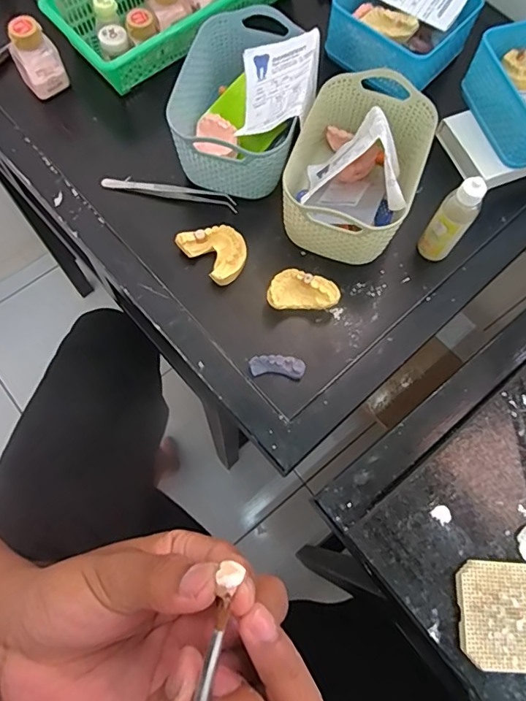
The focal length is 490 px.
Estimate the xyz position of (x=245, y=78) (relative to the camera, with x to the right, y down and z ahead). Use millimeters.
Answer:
(-18, -287, 520)

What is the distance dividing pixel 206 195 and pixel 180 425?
70.0cm

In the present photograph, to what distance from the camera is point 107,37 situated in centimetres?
55.4

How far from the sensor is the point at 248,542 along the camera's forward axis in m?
1.05

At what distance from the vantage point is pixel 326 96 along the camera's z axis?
0.48 metres

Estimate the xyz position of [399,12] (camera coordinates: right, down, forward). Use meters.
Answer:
(0.153, -0.379, 0.553)

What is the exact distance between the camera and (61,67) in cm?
53.9

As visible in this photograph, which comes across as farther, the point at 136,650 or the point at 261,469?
the point at 261,469

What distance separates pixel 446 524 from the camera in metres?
0.36

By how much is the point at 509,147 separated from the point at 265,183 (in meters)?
0.25

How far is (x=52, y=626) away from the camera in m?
0.20

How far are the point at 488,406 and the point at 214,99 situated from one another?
424 millimetres

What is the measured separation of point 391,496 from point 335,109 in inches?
15.21

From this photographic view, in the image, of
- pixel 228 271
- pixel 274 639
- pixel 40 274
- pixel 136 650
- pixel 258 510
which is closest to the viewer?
pixel 274 639

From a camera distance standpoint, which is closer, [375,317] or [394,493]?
[394,493]

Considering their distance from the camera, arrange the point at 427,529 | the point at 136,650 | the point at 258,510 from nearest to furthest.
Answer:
1. the point at 136,650
2. the point at 427,529
3. the point at 258,510

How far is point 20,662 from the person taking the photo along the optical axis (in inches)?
8.29

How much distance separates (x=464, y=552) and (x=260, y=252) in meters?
0.33

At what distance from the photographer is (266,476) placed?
1.09 meters

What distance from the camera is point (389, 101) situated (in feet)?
1.62

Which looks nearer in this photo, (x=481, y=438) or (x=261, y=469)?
(x=481, y=438)

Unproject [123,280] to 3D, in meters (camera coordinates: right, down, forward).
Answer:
(-0.138, -0.069, 0.486)

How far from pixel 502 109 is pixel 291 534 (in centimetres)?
85.8
